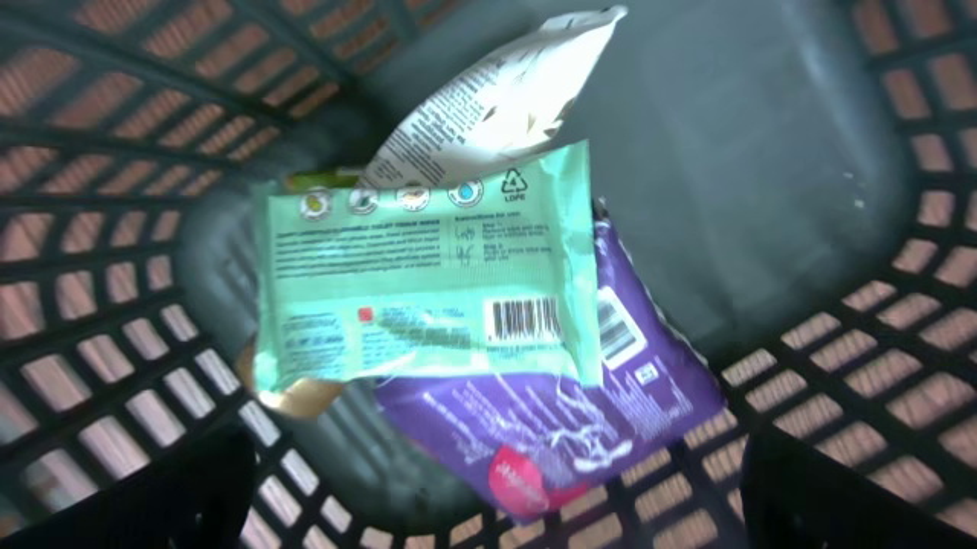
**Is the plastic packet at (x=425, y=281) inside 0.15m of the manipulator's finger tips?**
yes

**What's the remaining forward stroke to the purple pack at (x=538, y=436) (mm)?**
roughly 96mm

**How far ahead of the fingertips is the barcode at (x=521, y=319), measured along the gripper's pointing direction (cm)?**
roughly 8.1cm

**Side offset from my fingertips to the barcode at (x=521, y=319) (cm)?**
1.2cm right

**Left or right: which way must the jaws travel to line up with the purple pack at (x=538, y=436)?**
right

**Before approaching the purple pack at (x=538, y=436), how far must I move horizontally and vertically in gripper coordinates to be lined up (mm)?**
22mm right, then 88mm down

